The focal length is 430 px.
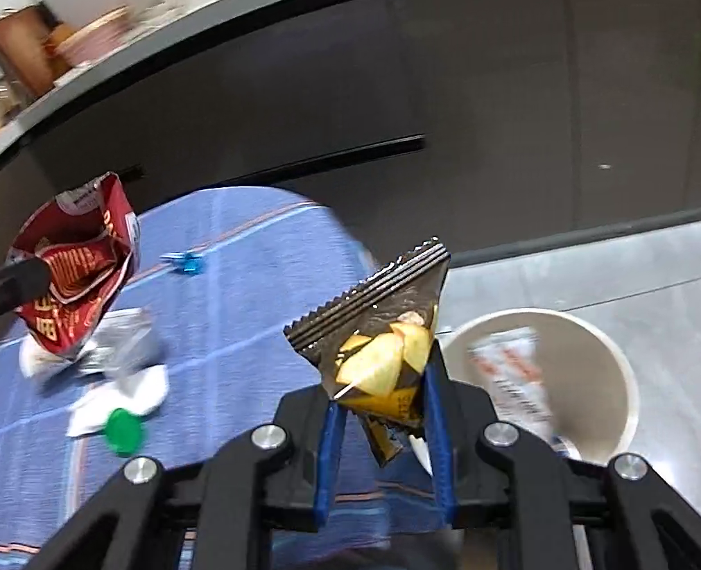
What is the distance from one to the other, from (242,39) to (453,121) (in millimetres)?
451

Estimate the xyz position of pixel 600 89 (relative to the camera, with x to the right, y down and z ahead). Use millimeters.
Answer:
(501, -388, 688)

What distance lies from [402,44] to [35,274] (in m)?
0.723

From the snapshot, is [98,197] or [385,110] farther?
[385,110]

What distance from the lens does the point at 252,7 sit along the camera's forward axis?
64.9cm

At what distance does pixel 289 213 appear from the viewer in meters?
0.445

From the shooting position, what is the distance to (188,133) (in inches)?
33.85

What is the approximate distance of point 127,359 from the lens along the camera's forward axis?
320 millimetres

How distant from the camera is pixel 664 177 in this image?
0.806m

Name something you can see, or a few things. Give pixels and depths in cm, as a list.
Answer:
- white bin (614, 376): 31.5 cm
- blue-clothed worktop (247, 272): 39.8 cm
- dark chip packet (378, 327): 11.9 cm

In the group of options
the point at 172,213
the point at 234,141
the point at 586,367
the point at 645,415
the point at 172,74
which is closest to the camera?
the point at 586,367

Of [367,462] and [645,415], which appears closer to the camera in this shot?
[367,462]

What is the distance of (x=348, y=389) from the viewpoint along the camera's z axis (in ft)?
0.346

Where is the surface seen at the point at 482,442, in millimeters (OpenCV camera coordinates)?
(25, 31, 77)

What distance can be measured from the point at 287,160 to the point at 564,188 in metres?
0.632

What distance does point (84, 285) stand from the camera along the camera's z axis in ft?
0.580

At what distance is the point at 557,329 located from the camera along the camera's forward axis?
0.369 meters

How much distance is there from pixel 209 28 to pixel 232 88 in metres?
0.137
